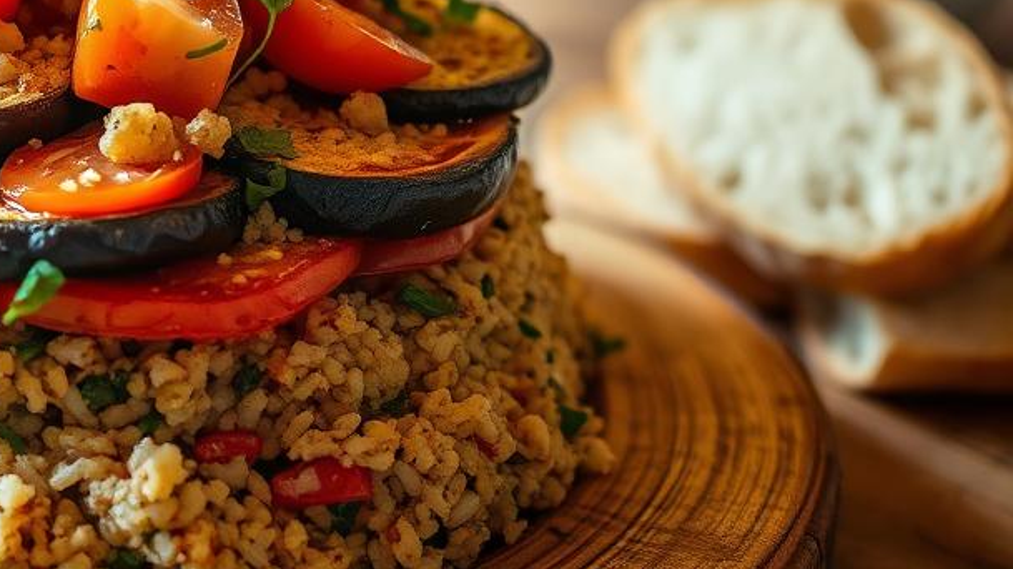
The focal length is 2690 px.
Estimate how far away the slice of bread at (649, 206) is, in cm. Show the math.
Opposite edges: (578, 89), (771, 308)
Actual span ≈ 8.6 cm
Span in the image = √((771 - 578)² + (308 - 89)²) = 292 px
Depth = focal length · actual span / span in the image = 2690 · 8.6 / 292 = 79.2 cm
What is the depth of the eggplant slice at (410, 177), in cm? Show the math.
Opposite edges: (280, 185), (513, 173)
Actual span ≈ 5.2 cm
Span in the image = √((513 - 280)² + (185 - 173)²) = 233 px
Depth = focal length · actual span / span in the image = 2690 · 5.2 / 233 = 60.0 cm
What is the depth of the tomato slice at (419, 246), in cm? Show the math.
Opposite edges: (359, 261), (490, 224)
Actual span ≈ 3.1 cm
Span in the image = √((490 - 359)² + (261 - 224)²) = 136 px
Depth = focal length · actual span / span in the image = 2690 · 3.1 / 136 = 61.3 cm
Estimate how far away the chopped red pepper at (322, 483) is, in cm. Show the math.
Opposite edges: (270, 487), (372, 477)
Actual span ≈ 2.2 cm
Span in the image = √((372 - 270)² + (487 - 477)²) = 102 px
Depth = focal length · actual span / span in the image = 2690 · 2.2 / 102 = 58.0 cm
